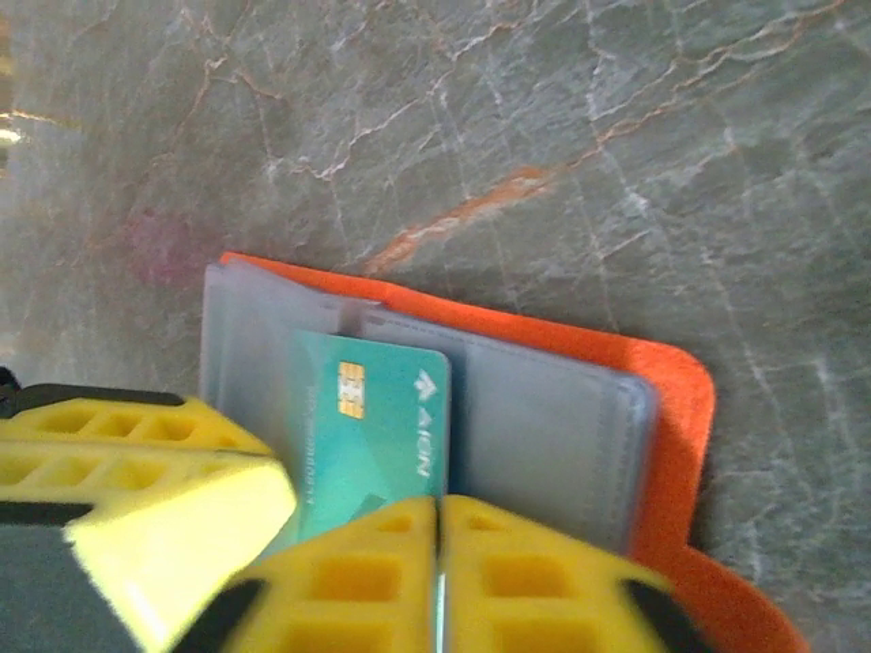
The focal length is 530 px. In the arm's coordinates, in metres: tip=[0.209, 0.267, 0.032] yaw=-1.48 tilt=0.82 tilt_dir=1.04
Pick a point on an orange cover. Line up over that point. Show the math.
Orange cover: at (736, 615)
Going straight down, the gripper lands at: (499, 497)
Gap right in the image ≈ 0.042 m
Gap up in the image ≈ -0.008 m
Image right, in the arm's axes = (cos(yaw), sin(yaw)) = (cos(-1.48), sin(-1.48)) = (0.091, -0.996)
Image up, in the arm's axes = (-sin(yaw), cos(yaw)) = (0.996, 0.091)
Move = gap right × image right + gap up × image up = 0.042 × (0.091, -0.996) + (-0.008) × (0.996, 0.091) = (-0.004, -0.043) m
Goal = tip + move = (0.209, 0.267) + (-0.004, -0.043) = (0.205, 0.224) m
Distance to move = √((-0.004)² + (-0.043)²) = 0.043 m
Already lined up (within 0.02 m)? 0.043 ≥ 0.02, so no
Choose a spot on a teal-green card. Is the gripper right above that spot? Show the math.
Teal-green card: at (368, 407)
Going straight down, the gripper lands at: (499, 497)
Gap right in the image ≈ -0.018 m
Gap up in the image ≈ 0.019 m
Image right, in the arm's axes = (cos(yaw), sin(yaw)) = (cos(-1.48), sin(-1.48)) = (0.091, -0.996)
Image up, in the arm's axes = (-sin(yaw), cos(yaw)) = (0.996, 0.091)
Move = gap right × image right + gap up × image up = -0.018 × (0.091, -0.996) + 0.019 × (0.996, 0.091) = (0.017, 0.020) m
Goal = tip + move = (0.209, 0.267) + (0.017, 0.020) = (0.226, 0.287) m
Distance to move = √(0.017² + 0.020²) = 0.026 m
Lined up (within 0.02 m)? 0.026 ≥ 0.02, so no
